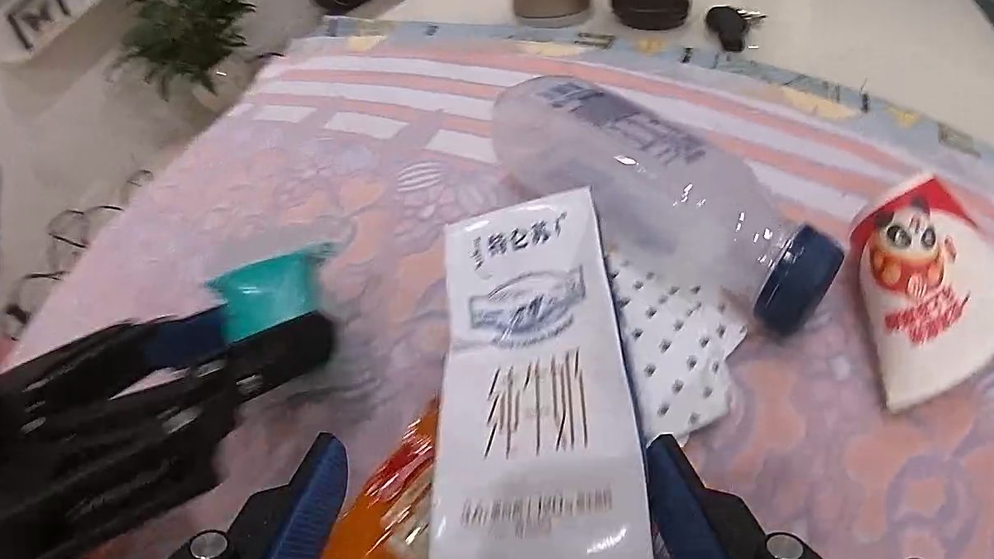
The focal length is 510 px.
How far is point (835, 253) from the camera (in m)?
0.144
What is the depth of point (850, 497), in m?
0.131
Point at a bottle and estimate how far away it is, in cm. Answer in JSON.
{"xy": [677, 201], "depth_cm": 16.4}
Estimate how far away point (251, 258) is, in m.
0.258
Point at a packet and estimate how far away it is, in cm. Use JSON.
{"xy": [540, 492], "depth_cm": 11.6}
